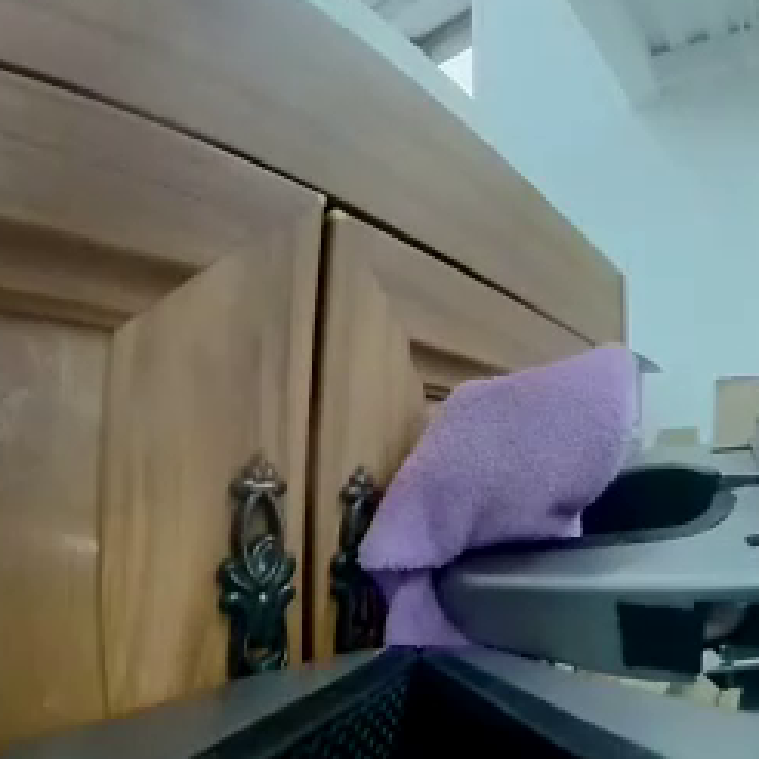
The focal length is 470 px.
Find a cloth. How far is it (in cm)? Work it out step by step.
Position in the image: (510, 464)
Opposite edges: (423, 439), (566, 535)
Size in the image = √((566 - 423)² + (535 - 439)²) = 172 px
True size ≈ 5.0 cm
Depth = focal length × true size / size in the image = 470 × 5.0 / 172 = 13.7 cm
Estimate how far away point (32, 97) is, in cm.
7.3
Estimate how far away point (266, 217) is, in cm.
11.8
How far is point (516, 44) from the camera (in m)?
2.736
